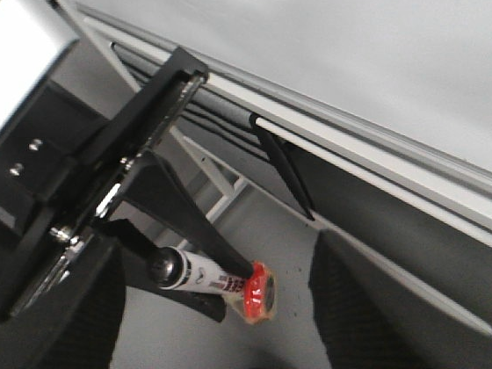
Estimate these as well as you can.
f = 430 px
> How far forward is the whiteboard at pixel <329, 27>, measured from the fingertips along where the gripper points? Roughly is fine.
Roughly 0.19 m.
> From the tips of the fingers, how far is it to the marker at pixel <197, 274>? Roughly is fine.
Close to 0.06 m.
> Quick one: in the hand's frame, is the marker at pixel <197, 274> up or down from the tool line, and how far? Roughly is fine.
The gripper's vertical error to the marker at pixel <197, 274>, expressed in its own frame, is 0.04 m down.
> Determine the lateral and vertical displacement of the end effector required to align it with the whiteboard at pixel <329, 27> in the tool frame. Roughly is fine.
Shift 0.07 m to the right and 0.05 m up.
